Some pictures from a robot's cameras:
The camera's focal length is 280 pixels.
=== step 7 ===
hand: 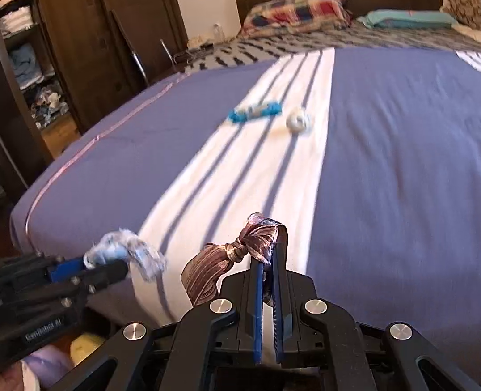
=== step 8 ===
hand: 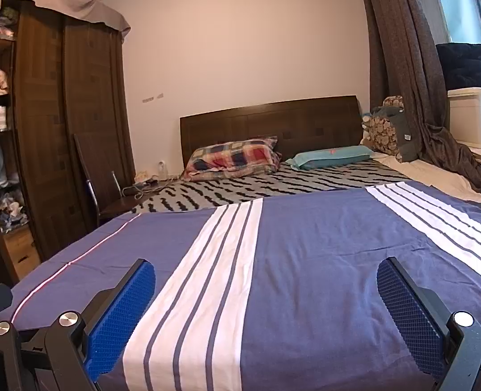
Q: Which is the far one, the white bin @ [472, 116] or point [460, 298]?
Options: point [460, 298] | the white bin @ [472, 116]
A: the white bin @ [472, 116]
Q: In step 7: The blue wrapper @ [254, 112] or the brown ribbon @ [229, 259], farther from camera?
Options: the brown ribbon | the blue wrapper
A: the blue wrapper
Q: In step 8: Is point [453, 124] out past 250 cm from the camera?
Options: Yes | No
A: No
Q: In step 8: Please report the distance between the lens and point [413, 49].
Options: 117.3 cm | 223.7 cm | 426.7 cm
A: 117.3 cm
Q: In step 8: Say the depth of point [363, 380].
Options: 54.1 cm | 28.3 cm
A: 28.3 cm
